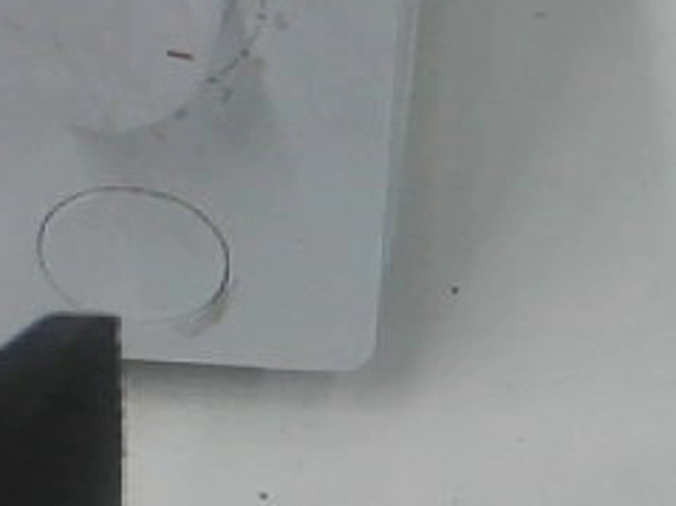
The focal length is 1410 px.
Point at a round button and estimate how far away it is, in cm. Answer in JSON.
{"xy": [123, 253], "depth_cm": 26.8}
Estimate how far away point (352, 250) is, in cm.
27.1
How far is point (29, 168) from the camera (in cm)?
25.7
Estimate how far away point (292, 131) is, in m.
0.253
